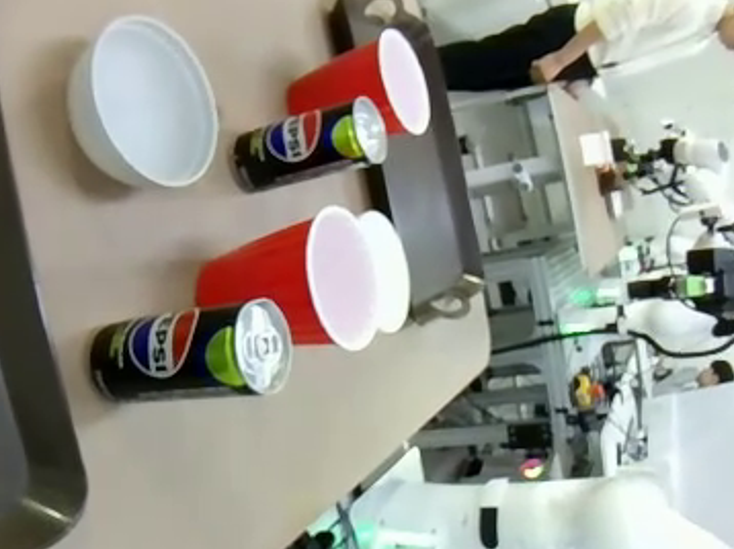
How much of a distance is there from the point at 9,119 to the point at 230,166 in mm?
216

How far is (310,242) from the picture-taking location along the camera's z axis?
466 mm

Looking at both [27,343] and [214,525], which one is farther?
[214,525]

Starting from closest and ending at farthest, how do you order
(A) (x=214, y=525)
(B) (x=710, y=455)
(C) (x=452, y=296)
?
1. (A) (x=214, y=525)
2. (C) (x=452, y=296)
3. (B) (x=710, y=455)

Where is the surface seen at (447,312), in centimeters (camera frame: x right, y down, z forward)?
(10.2, 4.6, 93.0)

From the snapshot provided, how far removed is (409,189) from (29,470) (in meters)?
0.635

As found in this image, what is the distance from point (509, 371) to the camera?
112.85 inches

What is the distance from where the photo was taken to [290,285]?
466mm

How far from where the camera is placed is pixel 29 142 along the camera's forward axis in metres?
0.402

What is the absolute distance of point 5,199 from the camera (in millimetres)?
352

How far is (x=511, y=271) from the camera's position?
2.717 metres

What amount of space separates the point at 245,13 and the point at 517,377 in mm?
2423

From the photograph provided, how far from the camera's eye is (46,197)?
1.338ft

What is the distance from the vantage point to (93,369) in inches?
16.43

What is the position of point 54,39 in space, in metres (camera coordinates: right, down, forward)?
(-0.193, -0.155, 0.430)

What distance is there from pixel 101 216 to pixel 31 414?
0.143m

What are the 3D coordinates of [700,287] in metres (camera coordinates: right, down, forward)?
(0.453, 0.007, 0.946)

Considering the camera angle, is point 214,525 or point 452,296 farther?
point 452,296

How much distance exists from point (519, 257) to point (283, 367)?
7.768ft

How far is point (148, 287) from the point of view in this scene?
0.476 meters

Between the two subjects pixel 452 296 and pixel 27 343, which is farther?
pixel 452 296

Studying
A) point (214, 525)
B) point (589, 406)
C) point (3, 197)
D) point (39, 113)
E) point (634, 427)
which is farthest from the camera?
point (634, 427)

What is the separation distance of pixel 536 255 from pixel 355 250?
225.8cm
